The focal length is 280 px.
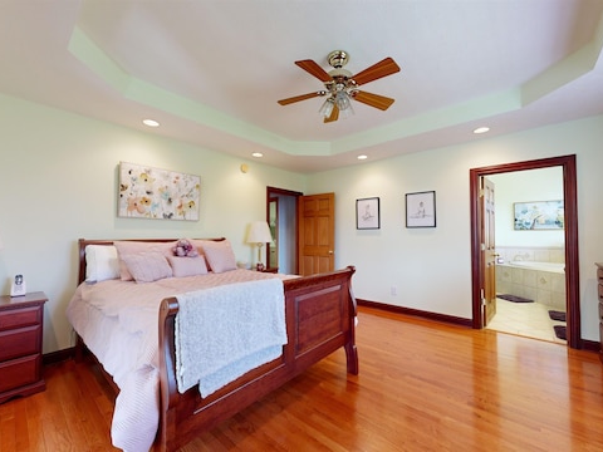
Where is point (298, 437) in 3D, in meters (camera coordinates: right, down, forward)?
(-0.02, 1.23, 1.64)

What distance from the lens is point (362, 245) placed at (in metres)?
4.64

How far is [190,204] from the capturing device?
3639 millimetres

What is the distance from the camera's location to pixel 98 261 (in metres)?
2.68

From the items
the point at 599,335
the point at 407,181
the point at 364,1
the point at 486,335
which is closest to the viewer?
the point at 364,1

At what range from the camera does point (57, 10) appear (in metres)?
1.58

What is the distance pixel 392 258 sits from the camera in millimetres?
4264

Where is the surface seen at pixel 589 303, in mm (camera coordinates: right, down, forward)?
(2906, 779, 2801)

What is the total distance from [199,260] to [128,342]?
1.54 m

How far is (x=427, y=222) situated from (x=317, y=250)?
1960mm

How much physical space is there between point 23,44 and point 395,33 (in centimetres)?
242

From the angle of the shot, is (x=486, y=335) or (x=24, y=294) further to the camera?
(x=486, y=335)

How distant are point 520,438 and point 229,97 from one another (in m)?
3.43

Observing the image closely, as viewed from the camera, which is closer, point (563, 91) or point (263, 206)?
point (563, 91)

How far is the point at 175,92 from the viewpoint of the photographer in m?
2.76

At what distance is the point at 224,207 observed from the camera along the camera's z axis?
4088 mm

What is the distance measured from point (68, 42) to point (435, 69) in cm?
267

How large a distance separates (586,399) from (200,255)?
349 centimetres

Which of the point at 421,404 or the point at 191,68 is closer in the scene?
the point at 421,404

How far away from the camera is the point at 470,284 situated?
3.52 m

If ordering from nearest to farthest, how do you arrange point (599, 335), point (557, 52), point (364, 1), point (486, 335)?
point (364, 1)
point (557, 52)
point (599, 335)
point (486, 335)

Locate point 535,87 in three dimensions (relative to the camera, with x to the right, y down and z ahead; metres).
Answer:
(2.08, -1.23, 2.48)

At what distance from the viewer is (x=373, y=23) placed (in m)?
1.85
